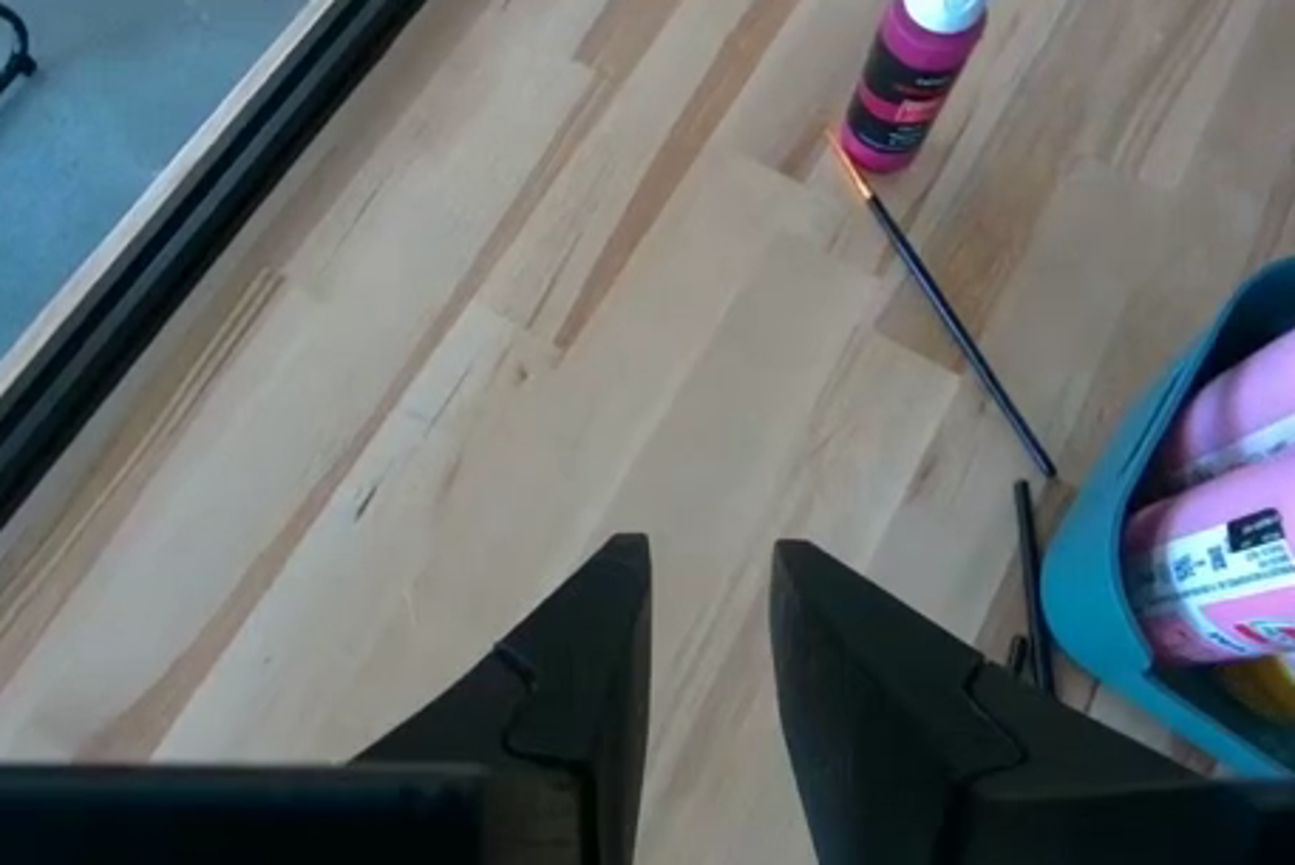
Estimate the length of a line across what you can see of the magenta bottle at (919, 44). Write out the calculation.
True size: about 3.0 cm
Edges: (883, 26), (961, 66)
Apparent size = sqrt((961 - 883)^2 + (66 - 26)^2) = 88 px
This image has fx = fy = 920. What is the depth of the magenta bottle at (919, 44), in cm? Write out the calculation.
Depth = focal length * true size / apparent size = 920 * 3.0 / 88 = 31.4 cm
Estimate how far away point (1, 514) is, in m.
0.321
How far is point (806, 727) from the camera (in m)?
0.089
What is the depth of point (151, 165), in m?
1.353
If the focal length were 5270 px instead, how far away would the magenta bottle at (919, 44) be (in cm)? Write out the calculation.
Depth = focal length * true size / apparent size = 5270 * 3.0 / 88 = 179.7 cm
